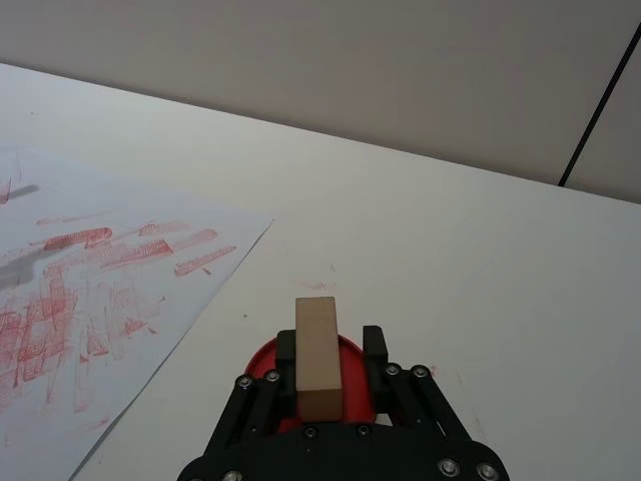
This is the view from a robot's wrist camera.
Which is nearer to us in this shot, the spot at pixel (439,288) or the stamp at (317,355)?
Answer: The stamp at (317,355)
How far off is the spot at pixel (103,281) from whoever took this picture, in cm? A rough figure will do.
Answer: About 24 cm
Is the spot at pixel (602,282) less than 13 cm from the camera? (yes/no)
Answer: No
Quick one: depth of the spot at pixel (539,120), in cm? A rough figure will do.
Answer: About 34 cm
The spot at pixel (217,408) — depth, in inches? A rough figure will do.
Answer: About 7 in
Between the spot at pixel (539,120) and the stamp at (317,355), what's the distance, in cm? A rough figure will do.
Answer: About 30 cm
